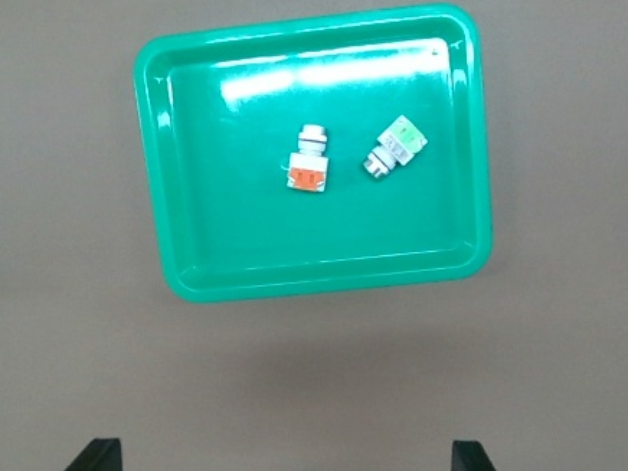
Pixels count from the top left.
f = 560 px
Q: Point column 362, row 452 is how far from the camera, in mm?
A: 618mm
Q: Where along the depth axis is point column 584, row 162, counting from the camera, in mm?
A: 557mm
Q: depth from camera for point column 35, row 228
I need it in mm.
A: 601mm
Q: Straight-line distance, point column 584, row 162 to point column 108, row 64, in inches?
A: 19.3in
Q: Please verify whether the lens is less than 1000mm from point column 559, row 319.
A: yes
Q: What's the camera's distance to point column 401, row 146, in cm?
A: 53.6cm
